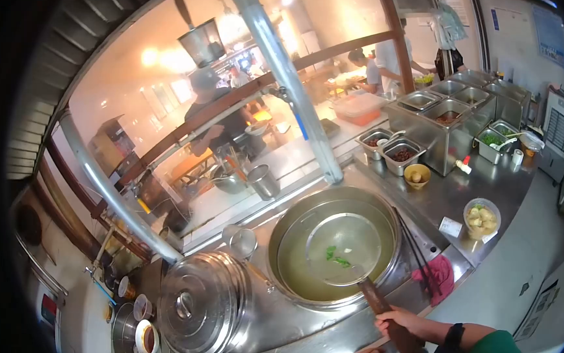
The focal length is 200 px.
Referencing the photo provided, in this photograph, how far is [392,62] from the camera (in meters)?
1.425

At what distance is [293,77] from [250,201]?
728 millimetres

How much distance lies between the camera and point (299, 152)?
1.525 metres

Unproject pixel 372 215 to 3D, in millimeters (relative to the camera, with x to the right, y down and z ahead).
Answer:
(347, 151, 705)

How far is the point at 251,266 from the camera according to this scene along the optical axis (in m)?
0.782

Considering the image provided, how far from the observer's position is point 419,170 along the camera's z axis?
0.668 meters

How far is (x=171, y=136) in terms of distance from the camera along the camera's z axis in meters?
0.804

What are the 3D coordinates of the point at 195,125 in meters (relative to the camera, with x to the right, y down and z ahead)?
(-0.395, -0.229, 0.822)

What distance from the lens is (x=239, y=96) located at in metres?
0.815

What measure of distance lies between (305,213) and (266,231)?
0.214 m

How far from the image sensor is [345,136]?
1.170 m

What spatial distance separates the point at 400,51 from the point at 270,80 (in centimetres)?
86.7

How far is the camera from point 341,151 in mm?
1102

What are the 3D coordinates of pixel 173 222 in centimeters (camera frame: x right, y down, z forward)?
(-70.2, 28.2, 111.9)

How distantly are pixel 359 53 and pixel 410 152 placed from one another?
6.805ft

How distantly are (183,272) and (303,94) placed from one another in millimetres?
958

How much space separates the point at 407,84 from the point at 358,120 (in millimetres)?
432

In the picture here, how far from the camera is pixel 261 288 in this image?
0.682 meters
